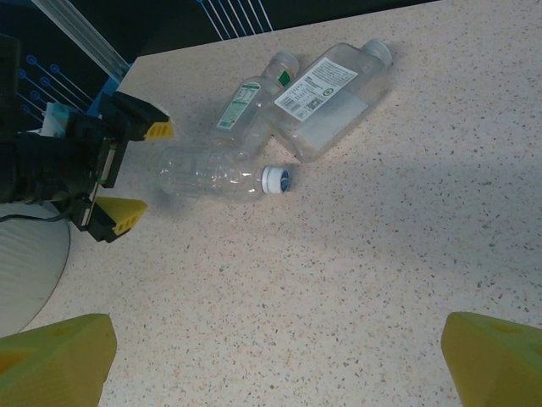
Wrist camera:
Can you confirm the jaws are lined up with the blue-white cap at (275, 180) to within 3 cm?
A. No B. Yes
A.
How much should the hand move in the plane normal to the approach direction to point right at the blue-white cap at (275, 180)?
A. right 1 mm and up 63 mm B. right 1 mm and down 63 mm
B.
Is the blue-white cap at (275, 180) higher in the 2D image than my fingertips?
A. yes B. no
A.
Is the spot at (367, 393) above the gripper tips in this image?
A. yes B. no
B.
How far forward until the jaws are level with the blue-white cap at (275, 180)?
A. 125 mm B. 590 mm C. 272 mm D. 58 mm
C.
